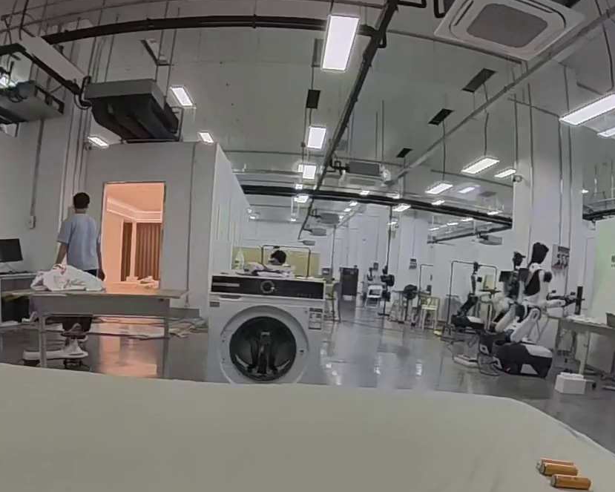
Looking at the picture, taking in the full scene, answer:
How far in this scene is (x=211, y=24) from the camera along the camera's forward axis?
4.409 meters

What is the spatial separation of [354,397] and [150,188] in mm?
6907

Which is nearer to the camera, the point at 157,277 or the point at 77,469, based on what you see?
the point at 77,469

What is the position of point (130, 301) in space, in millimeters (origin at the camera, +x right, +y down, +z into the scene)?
(-887, 251, 1992)

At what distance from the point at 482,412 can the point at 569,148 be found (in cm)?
740.2

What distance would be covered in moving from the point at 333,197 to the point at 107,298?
6.658 meters

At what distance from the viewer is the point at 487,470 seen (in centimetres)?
58.5

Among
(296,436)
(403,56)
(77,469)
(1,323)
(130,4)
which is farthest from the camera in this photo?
(403,56)

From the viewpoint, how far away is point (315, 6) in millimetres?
5853

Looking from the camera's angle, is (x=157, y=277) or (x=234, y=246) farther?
(x=234, y=246)

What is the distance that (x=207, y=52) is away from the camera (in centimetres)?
777.6

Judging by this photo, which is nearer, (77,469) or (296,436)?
(77,469)

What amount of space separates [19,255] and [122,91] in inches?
111.11

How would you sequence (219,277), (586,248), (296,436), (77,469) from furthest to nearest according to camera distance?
1. (586,248)
2. (219,277)
3. (296,436)
4. (77,469)

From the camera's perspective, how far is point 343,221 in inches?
331.35

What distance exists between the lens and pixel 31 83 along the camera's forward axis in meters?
5.072

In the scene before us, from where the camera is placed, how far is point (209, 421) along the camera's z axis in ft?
2.383

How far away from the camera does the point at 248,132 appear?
945.4 cm

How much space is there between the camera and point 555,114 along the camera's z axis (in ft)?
21.887

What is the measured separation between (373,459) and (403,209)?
8003 millimetres

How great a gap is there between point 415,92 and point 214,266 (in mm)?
5773

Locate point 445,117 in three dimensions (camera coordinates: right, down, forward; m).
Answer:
(3.247, -3.174, 9.690)

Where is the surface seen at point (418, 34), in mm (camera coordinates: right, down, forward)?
(1895, -3717, 6740)
